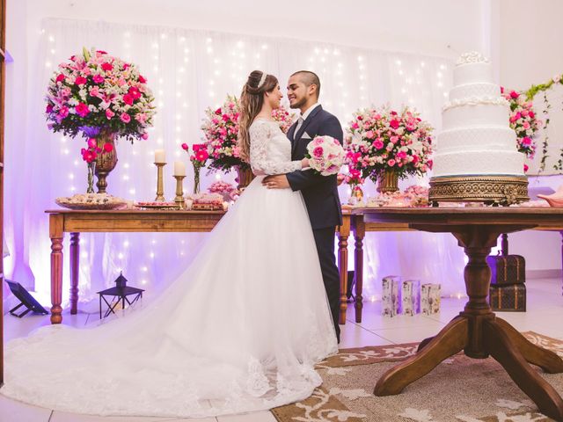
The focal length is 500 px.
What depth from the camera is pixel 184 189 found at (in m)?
5.00

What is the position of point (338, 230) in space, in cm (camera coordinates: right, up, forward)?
(47, -17, 421)

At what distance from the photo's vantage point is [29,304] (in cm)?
427

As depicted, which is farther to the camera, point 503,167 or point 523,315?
point 523,315

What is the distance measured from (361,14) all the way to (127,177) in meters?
3.25

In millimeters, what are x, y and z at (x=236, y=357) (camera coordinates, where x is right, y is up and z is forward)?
(-233, -754, 2598)

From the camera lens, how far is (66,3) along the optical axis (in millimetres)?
4852

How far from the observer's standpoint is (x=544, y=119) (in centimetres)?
662

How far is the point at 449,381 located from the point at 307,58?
388 centimetres

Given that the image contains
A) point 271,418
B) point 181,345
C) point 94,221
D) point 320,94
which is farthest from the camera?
point 320,94

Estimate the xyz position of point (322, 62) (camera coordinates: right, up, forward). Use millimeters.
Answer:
(453, 1640, 5582)

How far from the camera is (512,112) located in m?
4.80

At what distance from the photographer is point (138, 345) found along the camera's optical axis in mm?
2727

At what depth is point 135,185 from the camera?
493cm

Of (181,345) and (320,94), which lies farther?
(320,94)

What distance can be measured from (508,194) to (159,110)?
3.47 m

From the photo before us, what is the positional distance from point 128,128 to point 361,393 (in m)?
2.75

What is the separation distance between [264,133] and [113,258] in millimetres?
2401

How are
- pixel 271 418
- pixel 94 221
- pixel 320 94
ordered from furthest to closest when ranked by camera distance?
pixel 320 94 > pixel 94 221 > pixel 271 418

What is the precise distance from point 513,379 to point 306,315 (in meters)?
1.12

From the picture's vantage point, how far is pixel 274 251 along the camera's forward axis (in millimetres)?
2996

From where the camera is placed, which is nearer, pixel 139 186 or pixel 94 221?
pixel 94 221

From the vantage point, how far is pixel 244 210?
3131 millimetres
